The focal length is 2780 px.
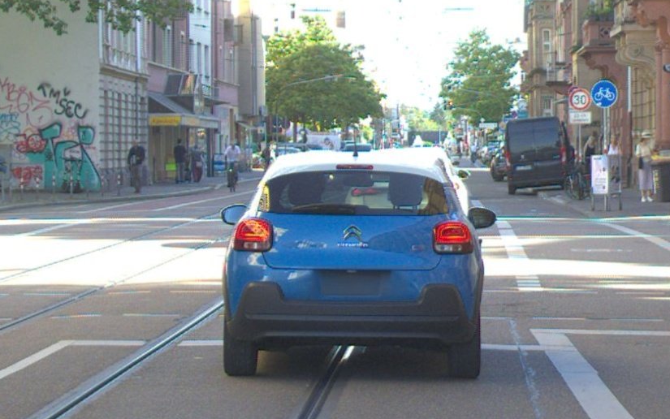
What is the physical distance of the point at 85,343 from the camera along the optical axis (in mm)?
20742

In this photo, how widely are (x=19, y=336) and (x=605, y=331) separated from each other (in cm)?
476

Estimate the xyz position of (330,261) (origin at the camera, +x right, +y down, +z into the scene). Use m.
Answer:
(-0.02, 0.32, 17.40)

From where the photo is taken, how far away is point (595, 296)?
27248 mm

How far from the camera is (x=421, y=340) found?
710 inches

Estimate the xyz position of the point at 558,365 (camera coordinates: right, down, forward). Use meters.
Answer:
(1.54, 1.07, 19.18)

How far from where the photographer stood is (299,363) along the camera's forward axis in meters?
19.0

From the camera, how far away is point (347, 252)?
1739 cm

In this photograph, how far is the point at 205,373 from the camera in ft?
60.3

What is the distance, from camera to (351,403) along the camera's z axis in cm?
1608

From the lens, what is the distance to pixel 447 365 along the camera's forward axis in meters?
19.0

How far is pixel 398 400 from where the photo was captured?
1643 centimetres

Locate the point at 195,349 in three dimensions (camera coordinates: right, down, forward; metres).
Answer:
(-1.00, 1.00, 19.99)
